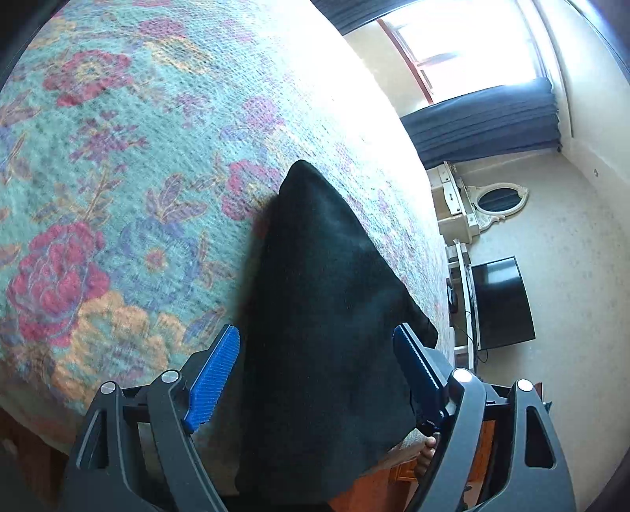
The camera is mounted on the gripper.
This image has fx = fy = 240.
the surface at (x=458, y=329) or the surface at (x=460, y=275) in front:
surface at (x=458, y=329)
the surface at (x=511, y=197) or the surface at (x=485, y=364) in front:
surface at (x=485, y=364)
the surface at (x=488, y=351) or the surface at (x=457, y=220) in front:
surface at (x=488, y=351)
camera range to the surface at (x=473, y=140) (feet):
8
